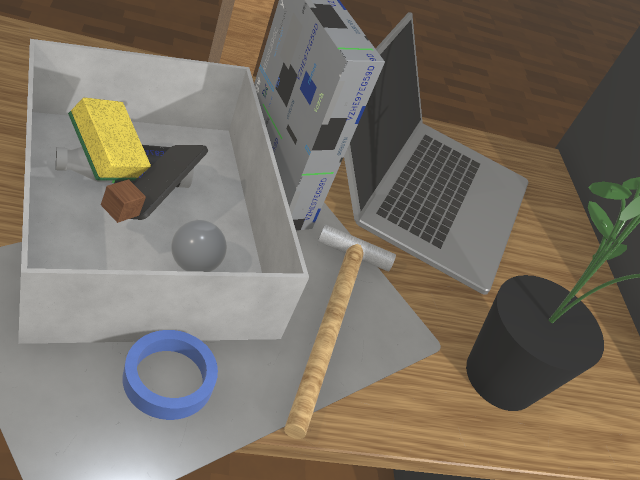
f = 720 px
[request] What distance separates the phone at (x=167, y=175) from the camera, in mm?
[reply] The phone at (x=167, y=175) has a depth from the camera of 918mm.
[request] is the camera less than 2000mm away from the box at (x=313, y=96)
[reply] Yes
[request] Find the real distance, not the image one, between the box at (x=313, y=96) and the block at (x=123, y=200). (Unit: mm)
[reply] The straight-line distance between the box at (x=313, y=96) and the block at (x=123, y=200) is 265mm.
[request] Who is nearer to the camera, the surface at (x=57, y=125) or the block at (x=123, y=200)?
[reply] When the surface at (x=57, y=125) and the block at (x=123, y=200) are compared by distance to the camera, the closer is the block at (x=123, y=200).
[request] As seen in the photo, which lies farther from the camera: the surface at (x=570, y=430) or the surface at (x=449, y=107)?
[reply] In terms of distance to the camera, between the surface at (x=570, y=430) and the surface at (x=449, y=107) the larger belongs to the surface at (x=449, y=107).
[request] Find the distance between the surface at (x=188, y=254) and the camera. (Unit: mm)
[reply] Along the camera's viewing axis, the surface at (x=188, y=254) is 876mm out.
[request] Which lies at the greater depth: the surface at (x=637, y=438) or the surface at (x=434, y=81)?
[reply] Depth comparison of the surface at (x=637, y=438) and the surface at (x=434, y=81): the farther is the surface at (x=434, y=81).
